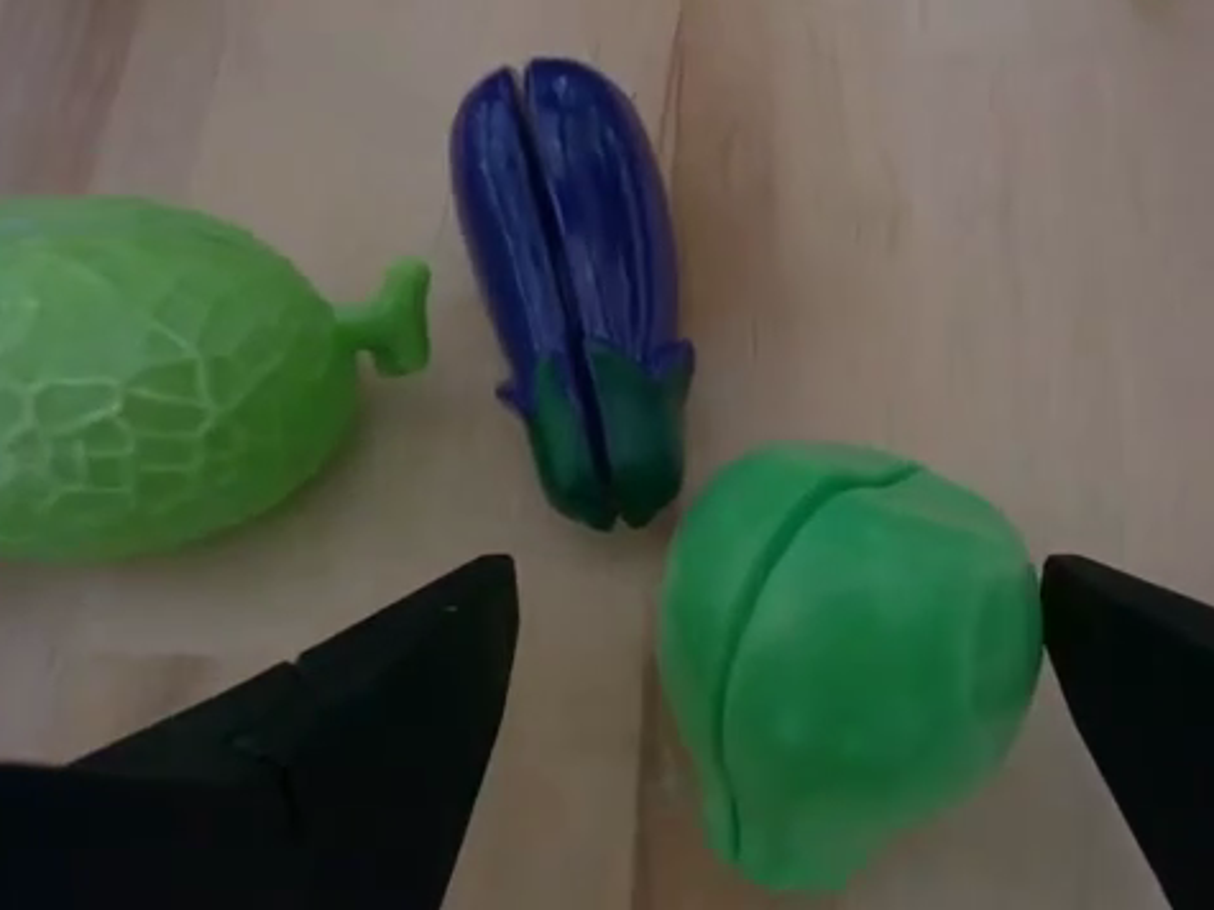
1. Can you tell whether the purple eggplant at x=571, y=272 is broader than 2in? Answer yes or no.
no
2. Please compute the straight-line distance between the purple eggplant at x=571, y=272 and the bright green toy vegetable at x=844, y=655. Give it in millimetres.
68mm
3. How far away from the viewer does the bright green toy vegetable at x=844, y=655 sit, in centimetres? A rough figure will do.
The bright green toy vegetable at x=844, y=655 sits about 9cm away.
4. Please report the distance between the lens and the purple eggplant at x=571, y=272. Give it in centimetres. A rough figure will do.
I'd say 12cm.
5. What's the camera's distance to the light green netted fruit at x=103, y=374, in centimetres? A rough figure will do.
The depth is 10cm.
